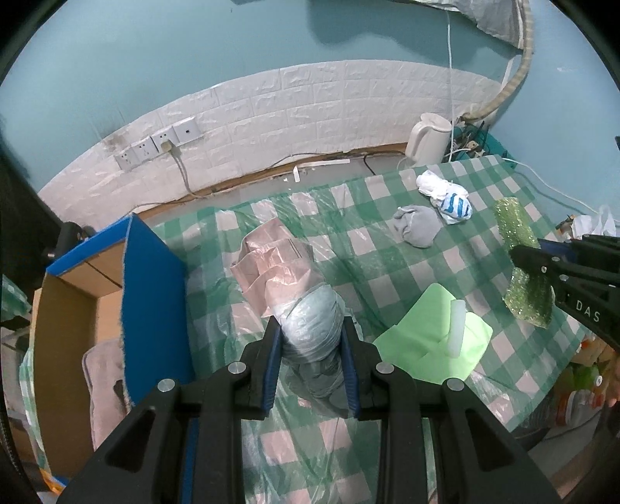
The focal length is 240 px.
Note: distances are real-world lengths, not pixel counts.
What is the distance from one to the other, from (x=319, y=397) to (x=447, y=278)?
246mm

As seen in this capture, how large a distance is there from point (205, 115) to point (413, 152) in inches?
27.95

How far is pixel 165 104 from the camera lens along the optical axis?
1.663 feet

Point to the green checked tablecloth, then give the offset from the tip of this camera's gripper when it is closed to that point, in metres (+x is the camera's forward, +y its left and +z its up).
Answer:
[372, 279], offset (0.142, -0.076, 0.013)

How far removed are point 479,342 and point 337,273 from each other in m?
0.20

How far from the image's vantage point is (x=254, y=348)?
0.09 m

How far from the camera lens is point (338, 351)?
10.5 centimetres

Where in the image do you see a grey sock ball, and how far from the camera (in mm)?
(417,231), 259 mm

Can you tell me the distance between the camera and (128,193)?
720 millimetres

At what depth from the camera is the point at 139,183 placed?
710 millimetres

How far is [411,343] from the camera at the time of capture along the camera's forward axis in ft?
0.76

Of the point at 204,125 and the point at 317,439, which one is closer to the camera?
the point at 317,439

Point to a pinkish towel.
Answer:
[103, 380]

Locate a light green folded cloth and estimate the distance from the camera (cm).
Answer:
(430, 337), 23.4 cm

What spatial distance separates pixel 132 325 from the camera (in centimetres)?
14.7

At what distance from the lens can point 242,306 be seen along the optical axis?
24.4 centimetres

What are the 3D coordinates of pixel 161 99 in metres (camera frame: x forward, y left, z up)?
(0.488, 0.443, 0.487)

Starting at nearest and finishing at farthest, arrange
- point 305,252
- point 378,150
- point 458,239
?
1. point 305,252
2. point 458,239
3. point 378,150

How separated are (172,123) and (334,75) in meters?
0.54

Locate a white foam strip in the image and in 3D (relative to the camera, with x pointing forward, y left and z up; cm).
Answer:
(455,328), at (22.8, -17.0, -7.7)

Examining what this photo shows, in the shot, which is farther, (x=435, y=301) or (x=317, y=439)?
(x=435, y=301)

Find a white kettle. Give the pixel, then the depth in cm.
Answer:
(428, 140), 66.0 cm

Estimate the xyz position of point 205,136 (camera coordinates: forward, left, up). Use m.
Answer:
(0.662, 0.342, 0.417)
